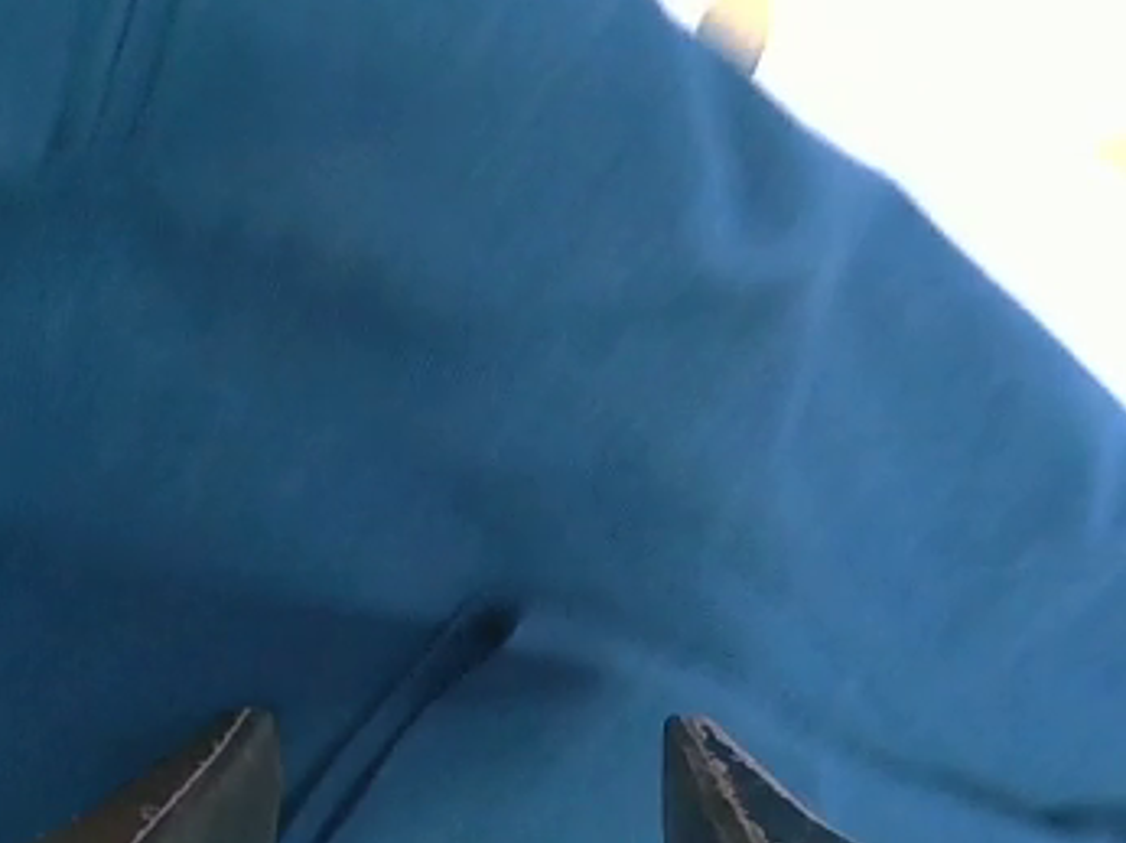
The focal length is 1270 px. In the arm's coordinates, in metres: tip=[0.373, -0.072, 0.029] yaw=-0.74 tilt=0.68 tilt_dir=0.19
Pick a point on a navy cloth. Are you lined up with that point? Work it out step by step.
Navy cloth: pixel (118, 248)
Spot straight below the gripper: (412, 681)
Error right in the image ~ -0.032 m
Error up in the image ~ 0.056 m
Image right, in the arm's axes = (cos(yaw), sin(yaw)) = (cos(-0.74), sin(-0.74)) = (0.738, -0.674)
Image up, in the arm's axes = (-sin(yaw), cos(yaw)) = (0.674, 0.738)
Move = error right * image right + error up * image up = -0.032 * (0.738, -0.674) + 0.056 * (0.674, 0.738) = (0.014, 0.063) m
Target = tip + move = (0.373, -0.072) + (0.014, 0.063) = (0.387, -0.009) m
Length of the move = sqrt(0.014**2 + 0.063**2) = 0.065 m
Lined up (within 0.02 m)? 0.065 >= 0.02, so no
